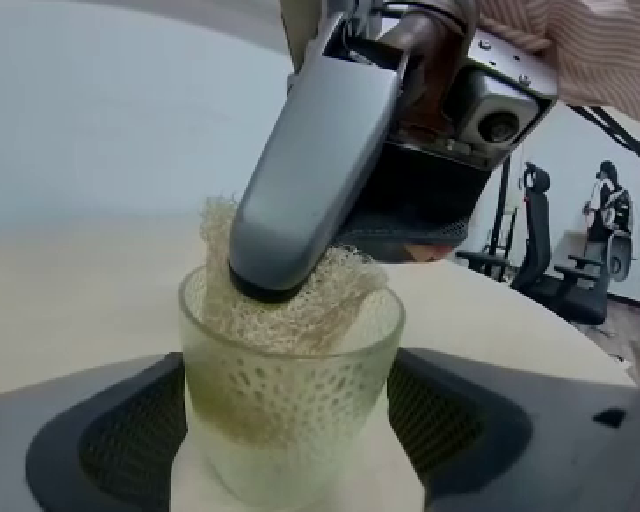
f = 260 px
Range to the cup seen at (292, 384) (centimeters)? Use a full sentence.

Seen from the camera, the cup seen at (292, 384) lies at a depth of 4.7 centimeters.

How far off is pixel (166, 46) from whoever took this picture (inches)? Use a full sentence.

The z-distance from the camera to pixel (166, 46) is 19.3 inches.

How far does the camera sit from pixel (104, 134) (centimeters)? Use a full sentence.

The distance from the camera to pixel (104, 134) is 47.8 centimeters.

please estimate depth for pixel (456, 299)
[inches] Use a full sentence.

The depth of pixel (456, 299) is 14.7 inches.

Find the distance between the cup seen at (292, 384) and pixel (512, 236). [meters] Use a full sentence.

From the cup seen at (292, 384) to pixel (512, 236) it is 2.280 meters.

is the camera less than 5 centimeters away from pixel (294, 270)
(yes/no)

No.

